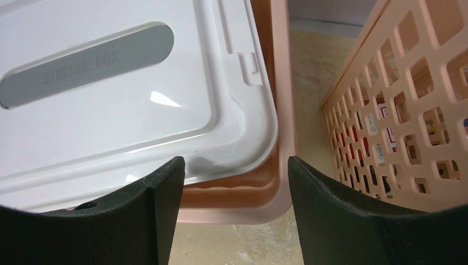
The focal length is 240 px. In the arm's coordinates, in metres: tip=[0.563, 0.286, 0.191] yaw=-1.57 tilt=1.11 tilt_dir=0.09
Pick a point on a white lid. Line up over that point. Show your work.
White lid: at (90, 136)
Going straight down, the gripper lands at: (237, 162)
Gap right in the image ≈ -0.117 m
Gap up in the image ≈ 0.023 m
Image right, in the arm's axes = (cos(yaw), sin(yaw)) = (cos(-1.57), sin(-1.57)) = (0.001, -1.000)
Image up, in the arm's axes = (-sin(yaw), cos(yaw)) = (1.000, 0.001)
Move = gap right × image right + gap up × image up = -0.117 × (0.001, -1.000) + 0.023 × (1.000, 0.001) = (0.023, 0.117) m
New position = tip + move = (0.563, 0.286) + (0.023, 0.117) = (0.586, 0.403) m
Distance to move = √(0.023² + 0.117²) = 0.119 m
Lined up before the move (within 0.02 m)? 0.119 ≥ 0.02, so no
